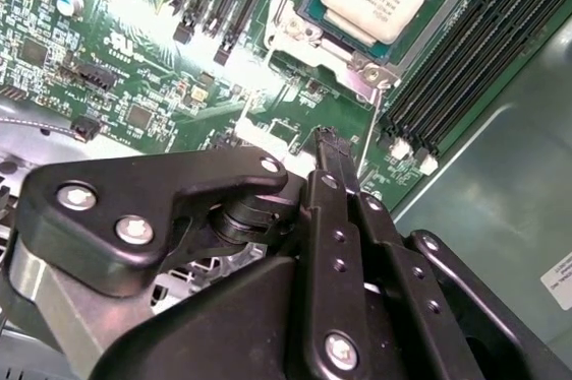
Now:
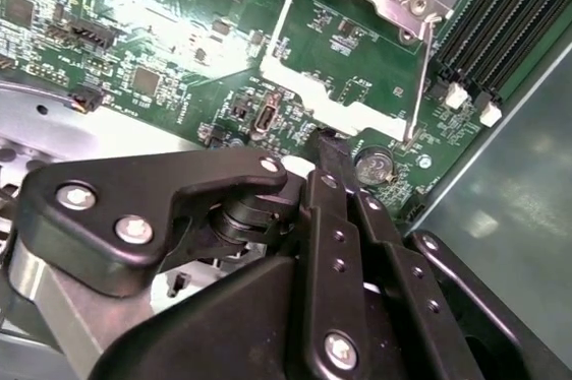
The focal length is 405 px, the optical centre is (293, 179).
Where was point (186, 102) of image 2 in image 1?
[173, 135]
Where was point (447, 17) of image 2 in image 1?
[395, 85]
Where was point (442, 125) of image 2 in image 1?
[391, 168]
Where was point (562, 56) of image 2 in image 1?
[489, 121]
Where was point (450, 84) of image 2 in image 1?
[396, 139]
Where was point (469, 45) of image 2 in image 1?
[414, 106]
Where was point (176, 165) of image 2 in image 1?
on the gripper
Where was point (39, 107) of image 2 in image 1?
[42, 129]
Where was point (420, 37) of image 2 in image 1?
[371, 101]
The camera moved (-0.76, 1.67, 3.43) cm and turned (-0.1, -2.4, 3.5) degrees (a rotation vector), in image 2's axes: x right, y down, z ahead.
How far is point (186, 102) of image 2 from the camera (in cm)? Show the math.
In image 1: (173, 135)
Lens distortion: small
Without the rotation = (173, 135) rotated by (0.1, 2.4, -3.5) degrees = (189, 142)
Parallax in y = 142 − 102 = 40 px
Pixels from centre = 142 − 179 = -37 px
Depth = (focal length × move down − pixels from centre × move ahead) ÷ parallax = (405 × 1.67 − (-37) × 3.43) ÷ 40 = (676.35 − (-126.91)) ÷ 40 = 803.26 ÷ 40 = 20.1 cm
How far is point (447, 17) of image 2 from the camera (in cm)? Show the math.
In image 1: (395, 85)
Lens distortion: small
Without the rotation = (395, 85) rotated by (0.1, 2.4, -3.5) degrees = (407, 77)
Parallax in y = 77 − 17 = 60 px
Pixels from centre = 77 − 179 = -102 px
Depth = (focal length × move down − pixels from centre × move ahead) ÷ parallax = (405 × 1.67 − (-102) × 3.43) ÷ 60 = (676.35 − (-349.86)) ÷ 60 = 1026.21 ÷ 60 = 17.1 cm
